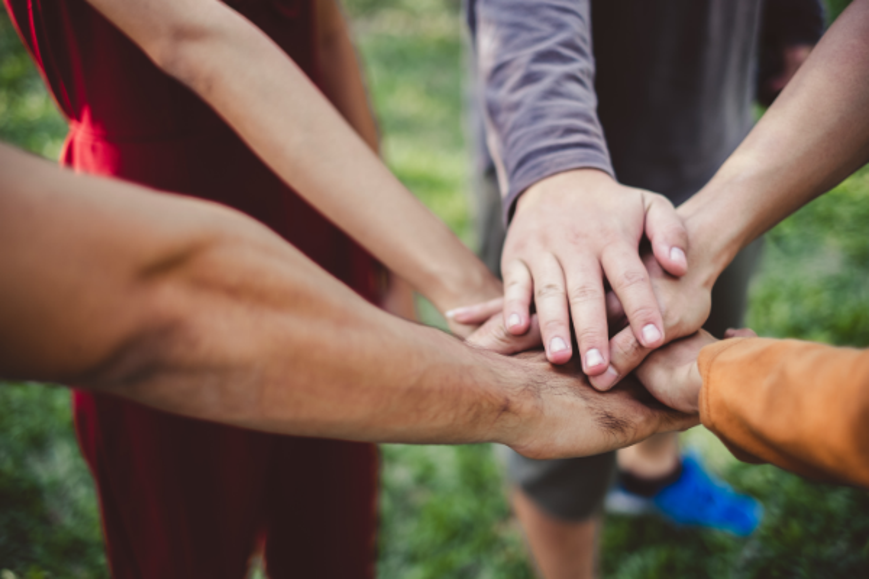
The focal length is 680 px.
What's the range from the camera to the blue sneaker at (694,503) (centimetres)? That's 106.1 cm.
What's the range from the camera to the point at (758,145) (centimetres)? That's 65.0 cm.
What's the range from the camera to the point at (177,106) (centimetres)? That's 61.5 cm.
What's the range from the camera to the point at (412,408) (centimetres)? That's 46.8 cm.
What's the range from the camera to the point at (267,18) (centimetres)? That's 65.0 cm.
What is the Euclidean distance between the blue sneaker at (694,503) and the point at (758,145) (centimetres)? Best guess: 63.3 cm.
